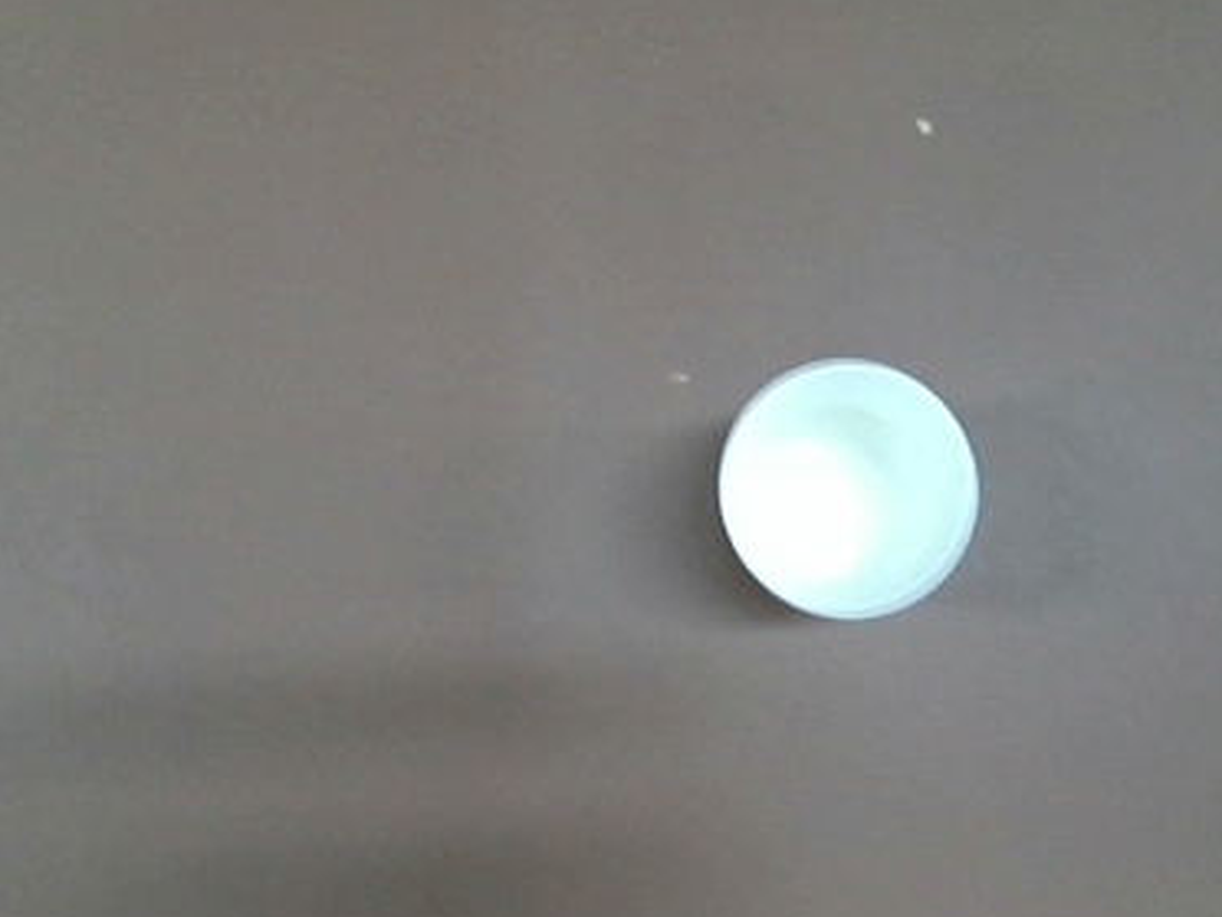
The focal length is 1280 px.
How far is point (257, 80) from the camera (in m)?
0.474
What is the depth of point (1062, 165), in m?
0.456
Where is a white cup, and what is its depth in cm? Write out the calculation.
Position in the image: (849, 471)
Endpoints: (756, 396), (942, 582)
Span in pixels = √((942 - 756)² + (582 - 396)²) = 263 px
True span ≈ 8.8 cm
Depth = focal length × true span / span in pixels = 1280 × 8.8 / 263 = 42.8 cm
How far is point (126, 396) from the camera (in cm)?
47.7
